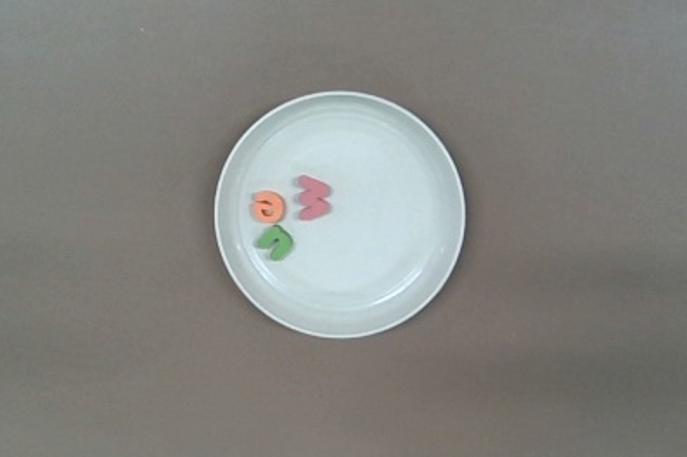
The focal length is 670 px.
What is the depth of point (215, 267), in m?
0.571
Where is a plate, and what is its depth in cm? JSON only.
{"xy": [341, 206], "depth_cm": 54.9}
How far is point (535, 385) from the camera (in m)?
0.596
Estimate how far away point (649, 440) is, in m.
0.610
